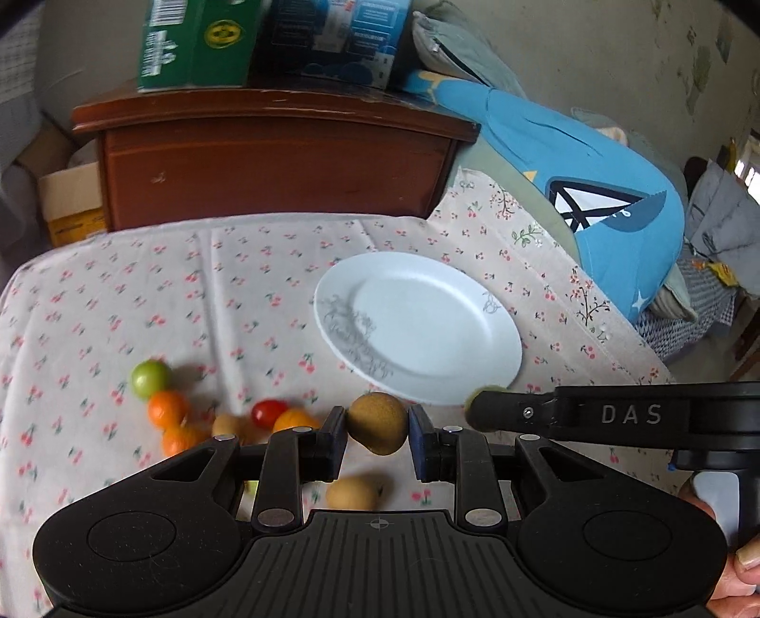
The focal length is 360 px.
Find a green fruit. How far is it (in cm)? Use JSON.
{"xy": [151, 376], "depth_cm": 20.0}
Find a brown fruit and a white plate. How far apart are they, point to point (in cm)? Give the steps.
Brown fruit: pixel (378, 421), depth ≈ 13.9 cm
White plate: pixel (407, 320), depth ≈ 33.6 cm
Gap in the image plane ≈ 5.1 cm
Depth gap = 33.6 - 13.9 = 19.7 cm
Straight-line distance = √(gap in the image plane² + depth gap²) = √(5.1² + 19.7²) = 20.3 cm
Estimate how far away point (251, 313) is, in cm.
29.6
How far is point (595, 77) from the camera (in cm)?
80.8
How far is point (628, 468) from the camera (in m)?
0.26
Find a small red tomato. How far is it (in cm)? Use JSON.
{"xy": [267, 410], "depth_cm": 21.8}
